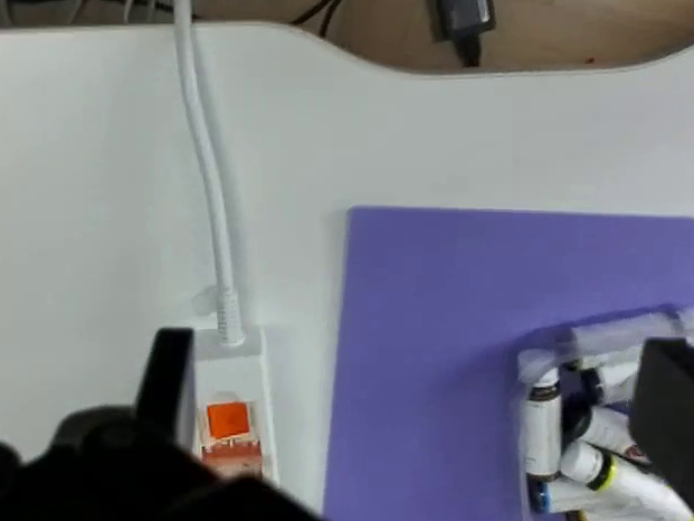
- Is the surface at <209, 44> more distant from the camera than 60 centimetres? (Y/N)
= N
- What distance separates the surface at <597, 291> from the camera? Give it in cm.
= 48.0
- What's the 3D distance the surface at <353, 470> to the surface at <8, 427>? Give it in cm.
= 20.9
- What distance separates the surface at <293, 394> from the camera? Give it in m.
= 0.480
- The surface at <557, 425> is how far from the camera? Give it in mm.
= 480
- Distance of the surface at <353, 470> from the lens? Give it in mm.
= 506
